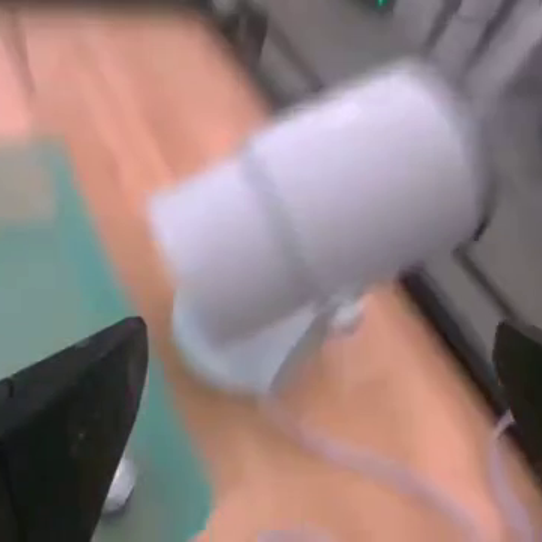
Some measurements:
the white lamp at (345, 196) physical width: 3.6 inches
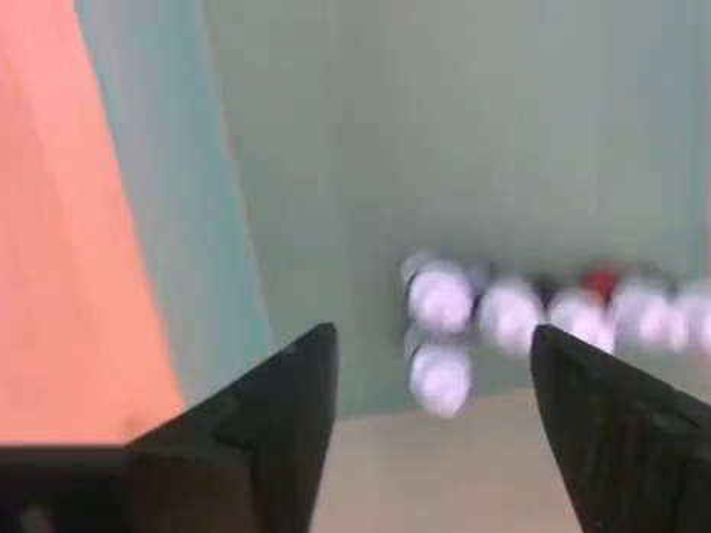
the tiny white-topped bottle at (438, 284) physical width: 0.8 inches
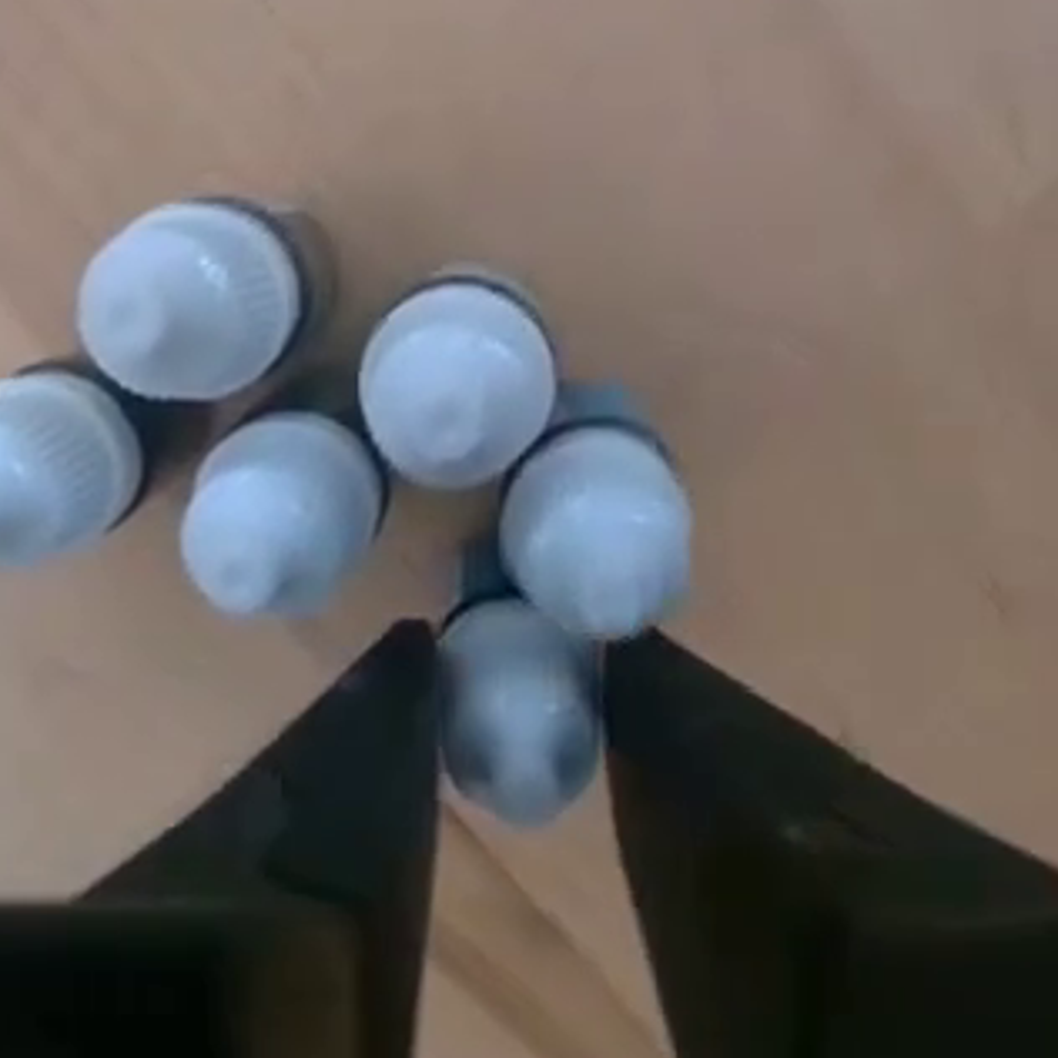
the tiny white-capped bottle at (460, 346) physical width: 0.7 inches
